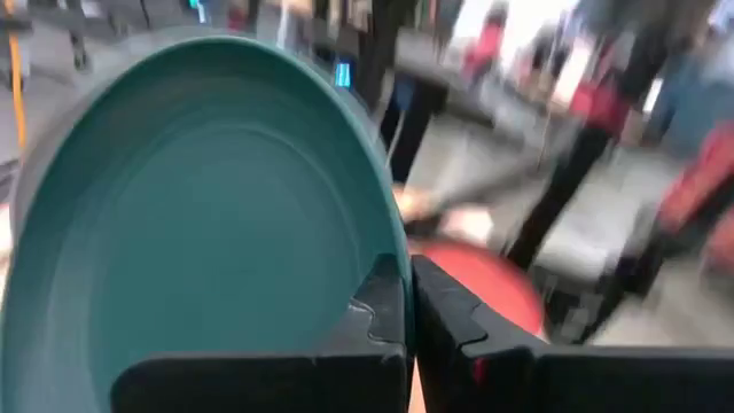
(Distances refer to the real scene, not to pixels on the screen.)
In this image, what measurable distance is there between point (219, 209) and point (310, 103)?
2.20 inches

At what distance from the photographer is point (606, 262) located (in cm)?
72.1

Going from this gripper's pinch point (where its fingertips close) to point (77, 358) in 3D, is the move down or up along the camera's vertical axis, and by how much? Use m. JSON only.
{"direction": "down", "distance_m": 0.043}

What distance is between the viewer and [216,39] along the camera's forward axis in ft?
0.43

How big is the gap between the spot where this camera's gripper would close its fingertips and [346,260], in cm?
2.7

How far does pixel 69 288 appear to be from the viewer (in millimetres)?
160

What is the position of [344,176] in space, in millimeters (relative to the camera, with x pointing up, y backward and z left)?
(11, -125, 9)

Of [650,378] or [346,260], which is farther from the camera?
[346,260]

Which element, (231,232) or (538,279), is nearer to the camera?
(231,232)

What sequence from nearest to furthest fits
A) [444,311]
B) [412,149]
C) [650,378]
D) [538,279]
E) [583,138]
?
1. [650,378]
2. [444,311]
3. [583,138]
4. [538,279]
5. [412,149]

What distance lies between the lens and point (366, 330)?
0.209 feet

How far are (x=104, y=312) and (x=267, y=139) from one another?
0.10m

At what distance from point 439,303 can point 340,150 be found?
0.220ft

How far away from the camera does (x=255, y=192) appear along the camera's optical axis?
0.14 meters

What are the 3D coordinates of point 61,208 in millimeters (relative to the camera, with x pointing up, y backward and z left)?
(1, -158, 133)

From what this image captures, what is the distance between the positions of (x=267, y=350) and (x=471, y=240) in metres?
0.54

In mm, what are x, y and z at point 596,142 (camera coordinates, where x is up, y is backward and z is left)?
(98, -537, -330)

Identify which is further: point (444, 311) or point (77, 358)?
point (77, 358)

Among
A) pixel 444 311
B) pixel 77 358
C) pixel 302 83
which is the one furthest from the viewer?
pixel 77 358

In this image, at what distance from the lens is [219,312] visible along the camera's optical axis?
14.3 cm

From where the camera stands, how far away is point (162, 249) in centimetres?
15.2

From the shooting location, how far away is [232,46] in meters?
0.13

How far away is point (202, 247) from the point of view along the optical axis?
14.7 cm

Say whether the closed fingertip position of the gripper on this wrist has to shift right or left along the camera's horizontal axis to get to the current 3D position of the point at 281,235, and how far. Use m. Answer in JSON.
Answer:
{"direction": "left", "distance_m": 0.043}

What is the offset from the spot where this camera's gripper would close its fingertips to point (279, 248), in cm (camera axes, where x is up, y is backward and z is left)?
(0.5, -2.8, 4.4)
